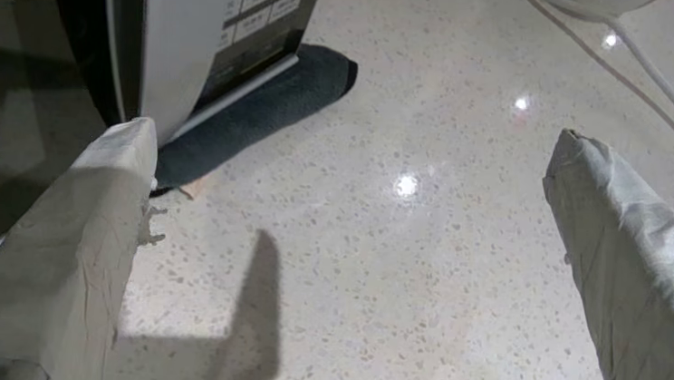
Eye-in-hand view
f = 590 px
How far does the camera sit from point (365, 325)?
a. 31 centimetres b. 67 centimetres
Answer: a. 31 centimetres
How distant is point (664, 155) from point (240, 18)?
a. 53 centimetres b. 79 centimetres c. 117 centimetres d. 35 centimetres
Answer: d. 35 centimetres
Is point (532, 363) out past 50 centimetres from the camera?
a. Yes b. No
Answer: b. No
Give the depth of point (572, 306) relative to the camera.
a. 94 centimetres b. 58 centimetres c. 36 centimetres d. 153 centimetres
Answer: c. 36 centimetres
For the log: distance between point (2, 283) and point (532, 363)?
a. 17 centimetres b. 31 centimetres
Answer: b. 31 centimetres
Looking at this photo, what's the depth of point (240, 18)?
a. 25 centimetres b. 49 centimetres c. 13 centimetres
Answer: a. 25 centimetres
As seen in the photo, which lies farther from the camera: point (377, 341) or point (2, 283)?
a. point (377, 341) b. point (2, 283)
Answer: a. point (377, 341)
